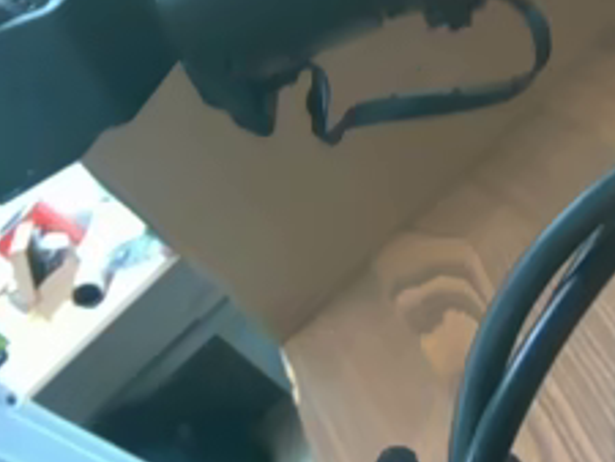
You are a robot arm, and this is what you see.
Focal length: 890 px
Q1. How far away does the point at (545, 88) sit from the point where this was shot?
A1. 101.1 cm

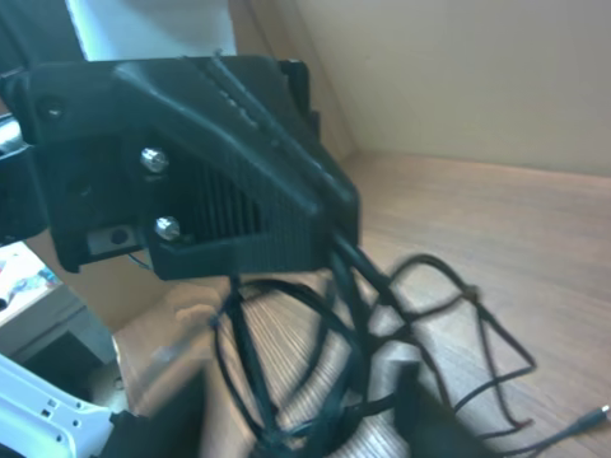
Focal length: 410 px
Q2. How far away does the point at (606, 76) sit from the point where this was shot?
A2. 56.6 cm

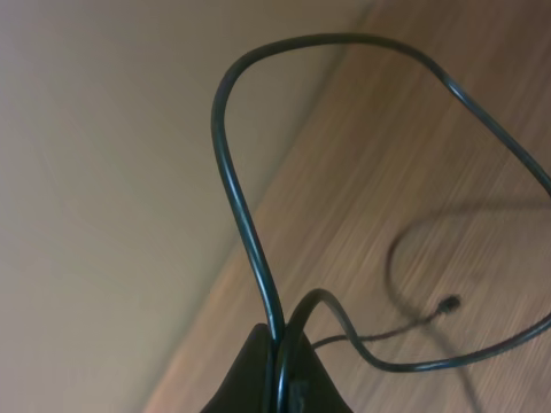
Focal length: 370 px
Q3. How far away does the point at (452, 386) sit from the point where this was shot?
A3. 28.7 cm

